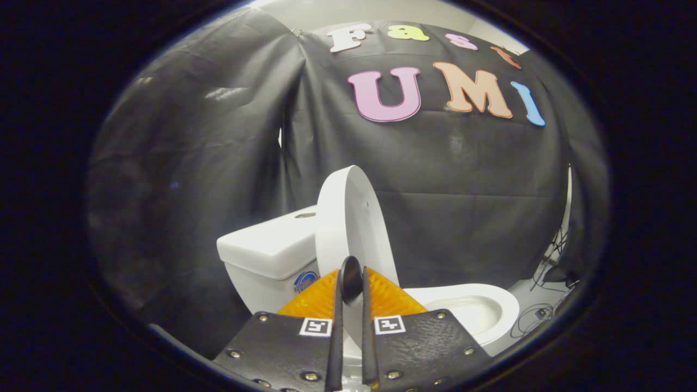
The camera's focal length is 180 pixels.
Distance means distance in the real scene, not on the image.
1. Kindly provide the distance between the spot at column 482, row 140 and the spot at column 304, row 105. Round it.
76 centimetres.
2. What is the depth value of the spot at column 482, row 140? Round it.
54 centimetres.
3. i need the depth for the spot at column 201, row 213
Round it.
35 centimetres.
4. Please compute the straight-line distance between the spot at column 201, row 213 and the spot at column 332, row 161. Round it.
54 centimetres.
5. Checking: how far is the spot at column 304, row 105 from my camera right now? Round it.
64 centimetres.
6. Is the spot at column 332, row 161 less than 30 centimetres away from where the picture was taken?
Nope.
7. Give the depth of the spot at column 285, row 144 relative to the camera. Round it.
63 centimetres.
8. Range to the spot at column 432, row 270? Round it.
69 centimetres.
